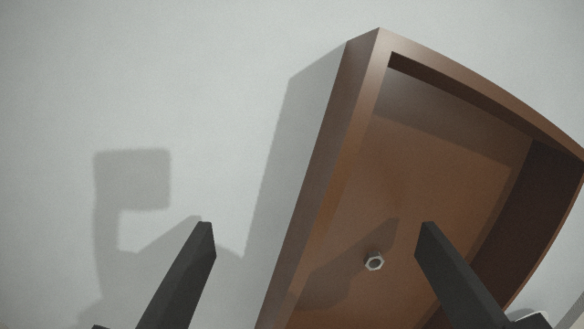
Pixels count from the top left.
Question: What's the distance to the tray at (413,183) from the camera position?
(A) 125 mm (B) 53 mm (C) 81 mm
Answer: A

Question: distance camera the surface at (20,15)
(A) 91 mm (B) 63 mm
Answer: A

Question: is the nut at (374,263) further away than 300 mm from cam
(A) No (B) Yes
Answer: A

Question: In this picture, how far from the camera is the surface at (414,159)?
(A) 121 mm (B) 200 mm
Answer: A

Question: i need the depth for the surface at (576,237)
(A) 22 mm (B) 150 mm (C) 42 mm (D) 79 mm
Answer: B

